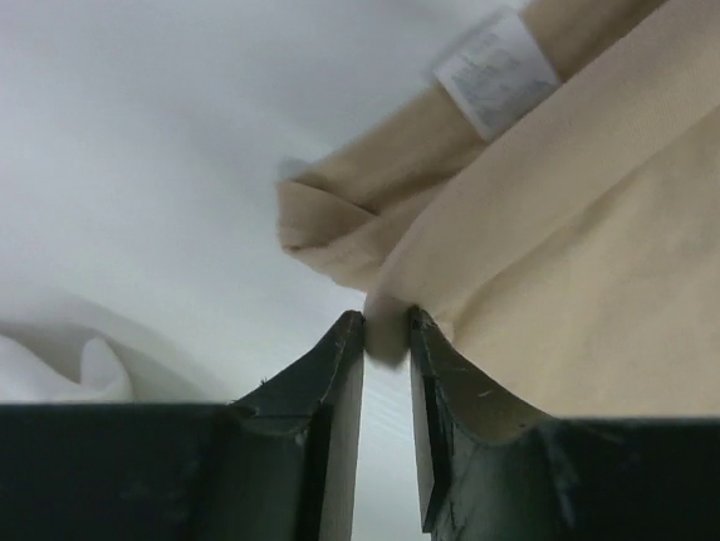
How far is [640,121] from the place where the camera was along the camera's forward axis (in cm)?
13.6

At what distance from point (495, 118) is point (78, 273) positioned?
19.1cm

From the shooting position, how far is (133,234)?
211mm

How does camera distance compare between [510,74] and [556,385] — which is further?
[556,385]

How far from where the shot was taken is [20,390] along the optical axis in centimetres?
26.1

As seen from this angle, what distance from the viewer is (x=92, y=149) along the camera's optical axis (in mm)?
193

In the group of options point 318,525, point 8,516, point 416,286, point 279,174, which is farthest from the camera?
point 279,174

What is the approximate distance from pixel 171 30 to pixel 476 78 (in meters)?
0.105

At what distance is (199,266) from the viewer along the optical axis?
0.705 feet

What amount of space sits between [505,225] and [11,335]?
246mm

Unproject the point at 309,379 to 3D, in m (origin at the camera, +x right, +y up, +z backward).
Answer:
(-0.009, -0.020, -0.092)

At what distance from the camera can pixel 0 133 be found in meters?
0.196

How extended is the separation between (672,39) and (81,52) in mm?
191

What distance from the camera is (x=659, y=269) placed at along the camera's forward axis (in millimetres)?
178

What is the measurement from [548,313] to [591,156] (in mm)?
69

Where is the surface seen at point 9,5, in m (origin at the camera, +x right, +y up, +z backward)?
(-0.120, 0.091, -0.170)

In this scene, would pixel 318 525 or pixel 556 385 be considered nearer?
pixel 318 525

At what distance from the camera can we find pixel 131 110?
18.3 cm

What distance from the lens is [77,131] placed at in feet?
0.625

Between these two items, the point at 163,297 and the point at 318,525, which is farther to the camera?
the point at 163,297

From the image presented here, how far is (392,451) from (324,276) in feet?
0.359

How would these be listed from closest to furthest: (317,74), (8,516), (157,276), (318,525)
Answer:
(8,516) → (318,525) → (317,74) → (157,276)

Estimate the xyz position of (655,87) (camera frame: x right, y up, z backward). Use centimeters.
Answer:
(8.3, 5.1, -13.2)
